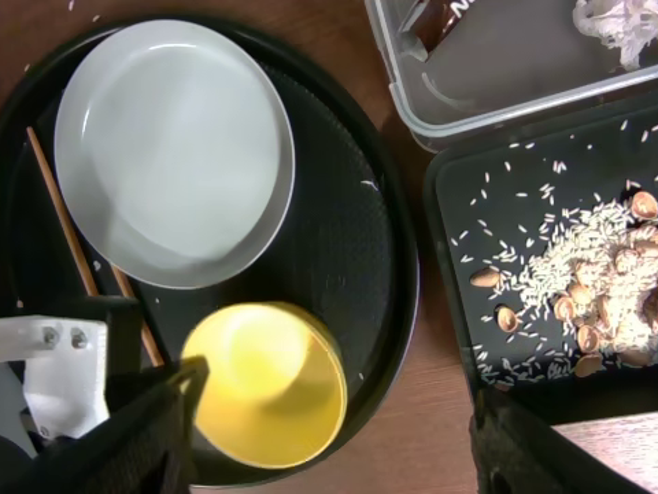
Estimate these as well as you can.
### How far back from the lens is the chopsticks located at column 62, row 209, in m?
0.359

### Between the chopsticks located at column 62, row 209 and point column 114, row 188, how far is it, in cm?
5.2

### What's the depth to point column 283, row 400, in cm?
33.9

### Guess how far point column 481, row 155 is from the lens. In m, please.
0.299

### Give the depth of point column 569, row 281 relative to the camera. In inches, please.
11.9

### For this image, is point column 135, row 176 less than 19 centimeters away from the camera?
no

